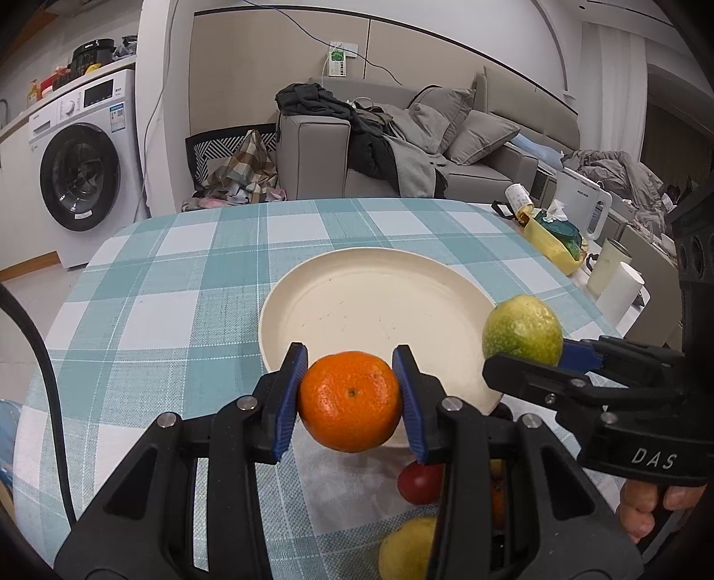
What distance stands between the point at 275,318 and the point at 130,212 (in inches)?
56.71

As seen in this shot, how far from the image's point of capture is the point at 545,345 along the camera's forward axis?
0.378 feet

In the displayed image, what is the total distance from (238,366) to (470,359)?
0.673ft

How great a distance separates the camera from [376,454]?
161 millimetres

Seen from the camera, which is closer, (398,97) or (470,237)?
(470,237)

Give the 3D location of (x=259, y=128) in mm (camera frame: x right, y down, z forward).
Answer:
(-685, -1149, 1783)

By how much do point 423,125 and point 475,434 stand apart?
181.5 cm

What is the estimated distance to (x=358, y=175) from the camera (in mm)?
1190

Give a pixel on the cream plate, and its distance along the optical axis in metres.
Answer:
(379, 308), 0.274 metres

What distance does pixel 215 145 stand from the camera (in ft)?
5.888

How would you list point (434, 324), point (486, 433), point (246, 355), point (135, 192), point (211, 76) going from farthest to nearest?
point (211, 76) → point (135, 192) → point (434, 324) → point (246, 355) → point (486, 433)

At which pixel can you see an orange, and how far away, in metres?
(349,399), 0.091 metres

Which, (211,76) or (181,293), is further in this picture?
(211,76)

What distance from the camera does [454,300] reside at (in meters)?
0.288

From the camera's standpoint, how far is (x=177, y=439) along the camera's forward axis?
5.6 cm

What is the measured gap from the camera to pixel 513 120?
1991 mm

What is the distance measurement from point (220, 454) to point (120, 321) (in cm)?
27.7

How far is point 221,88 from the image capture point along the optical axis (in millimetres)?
1466

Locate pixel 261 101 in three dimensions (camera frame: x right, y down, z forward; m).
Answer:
(-0.647, -1.324, 1.648)
